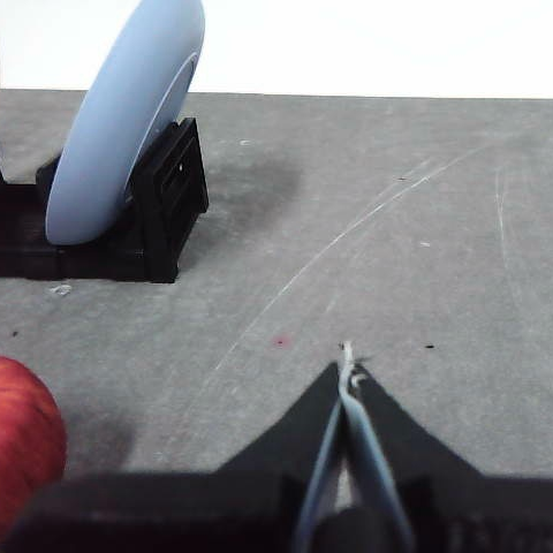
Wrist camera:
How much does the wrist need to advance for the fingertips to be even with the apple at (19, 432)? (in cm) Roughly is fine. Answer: 4 cm.
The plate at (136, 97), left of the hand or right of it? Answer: Left.
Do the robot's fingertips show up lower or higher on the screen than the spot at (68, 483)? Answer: Higher.
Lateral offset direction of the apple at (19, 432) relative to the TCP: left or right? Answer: Left.
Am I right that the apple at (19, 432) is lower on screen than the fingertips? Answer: Yes.
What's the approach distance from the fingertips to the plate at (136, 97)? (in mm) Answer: 192 mm.
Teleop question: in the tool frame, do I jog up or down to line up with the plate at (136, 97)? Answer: Up.
